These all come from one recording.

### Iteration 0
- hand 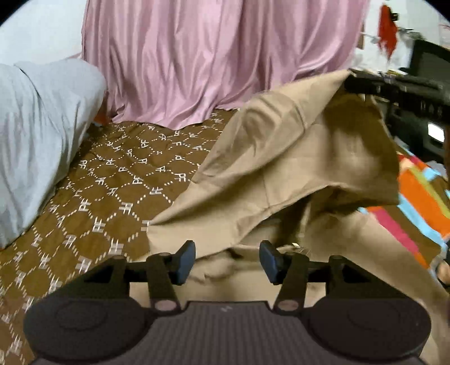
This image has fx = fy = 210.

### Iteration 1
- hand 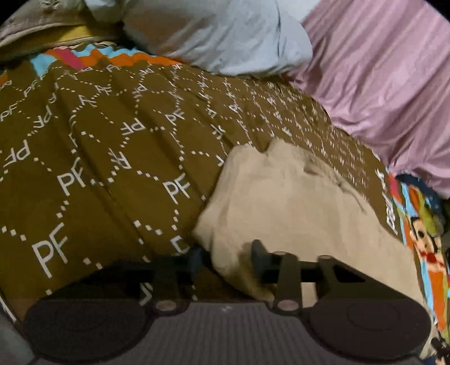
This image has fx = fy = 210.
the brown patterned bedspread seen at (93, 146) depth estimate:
6 in
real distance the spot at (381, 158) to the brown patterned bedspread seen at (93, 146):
58 in
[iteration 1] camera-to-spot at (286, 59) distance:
24 in
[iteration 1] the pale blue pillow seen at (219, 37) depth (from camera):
18 in
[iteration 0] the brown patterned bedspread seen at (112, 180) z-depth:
18 in
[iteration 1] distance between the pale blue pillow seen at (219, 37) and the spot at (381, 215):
27 in
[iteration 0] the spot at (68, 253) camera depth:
11 in
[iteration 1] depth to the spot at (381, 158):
43 in
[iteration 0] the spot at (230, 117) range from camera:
31 in
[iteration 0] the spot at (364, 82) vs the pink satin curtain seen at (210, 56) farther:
the pink satin curtain seen at (210, 56)
